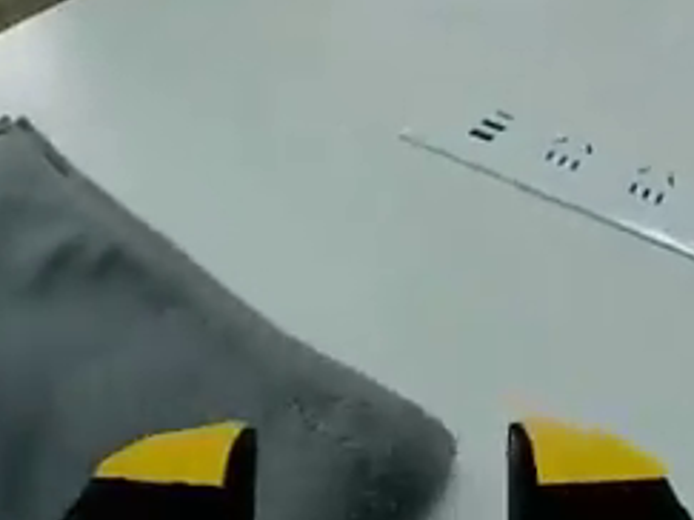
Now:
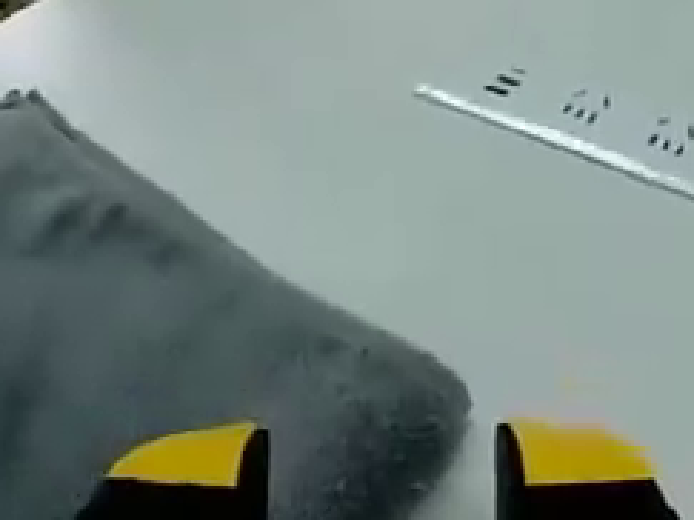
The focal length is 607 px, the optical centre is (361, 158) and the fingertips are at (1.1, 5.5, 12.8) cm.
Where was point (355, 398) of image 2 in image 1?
[348, 447]
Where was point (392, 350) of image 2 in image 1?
[382, 400]
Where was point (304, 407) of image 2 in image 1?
[298, 453]
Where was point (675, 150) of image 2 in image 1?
[654, 198]
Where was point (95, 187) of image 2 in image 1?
[87, 224]
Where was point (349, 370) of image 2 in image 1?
[341, 419]
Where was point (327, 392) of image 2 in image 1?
[320, 441]
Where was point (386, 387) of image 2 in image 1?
[378, 436]
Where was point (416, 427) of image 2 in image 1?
[407, 474]
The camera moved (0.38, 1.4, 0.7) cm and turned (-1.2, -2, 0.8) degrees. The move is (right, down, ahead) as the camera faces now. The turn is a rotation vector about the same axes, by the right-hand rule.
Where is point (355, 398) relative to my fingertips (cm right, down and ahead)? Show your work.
Same point in image 1: (348, 447)
Lens distortion: too large to triangulate
Depth ≈ 15.6 cm
Right of the camera ≈ -0.2 cm
Down from the camera ≈ 6.5 cm
Offset = (right, down, depth) − fingertips = (-0.2, 6.5, 15.6) − (1.1, 5.5, 12.8) = (-1.3, 1.0, 2.8) cm
Between the fingers? no
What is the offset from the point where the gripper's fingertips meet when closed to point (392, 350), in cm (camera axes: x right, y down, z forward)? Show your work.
Same point in image 1: (382, 400)
Lens distortion: too large to triangulate
Depth ≈ 16.7 cm
Right of the camera ≈ 0.9 cm
Down from the camera ≈ 5.5 cm
Offset = (right, down, depth) − fingertips = (0.9, 5.5, 16.7) − (1.1, 5.5, 12.8) = (-0.2, 0.0, 3.9) cm
Between the fingers? no
